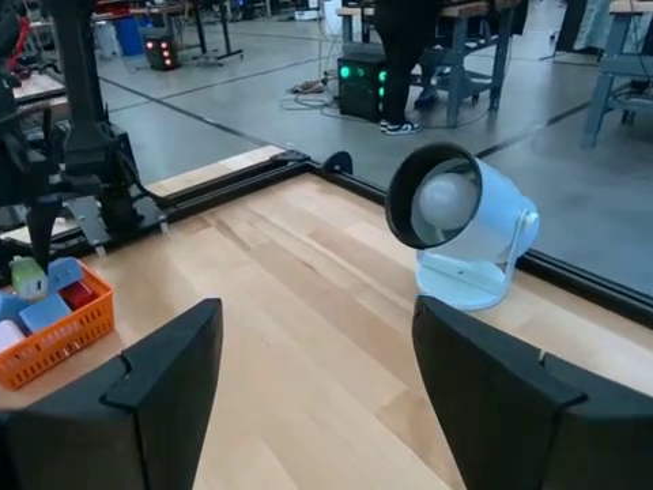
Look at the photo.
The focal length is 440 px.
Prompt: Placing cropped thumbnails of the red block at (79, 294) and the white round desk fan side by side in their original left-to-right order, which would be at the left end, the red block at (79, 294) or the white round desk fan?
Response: the red block

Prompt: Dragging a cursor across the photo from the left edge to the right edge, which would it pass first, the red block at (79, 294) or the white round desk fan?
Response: the red block

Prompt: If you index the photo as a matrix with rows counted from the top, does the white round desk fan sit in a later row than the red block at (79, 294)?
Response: no

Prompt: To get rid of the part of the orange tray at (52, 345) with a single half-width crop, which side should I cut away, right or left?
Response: left

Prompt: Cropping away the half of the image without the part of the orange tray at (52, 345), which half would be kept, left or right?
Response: left

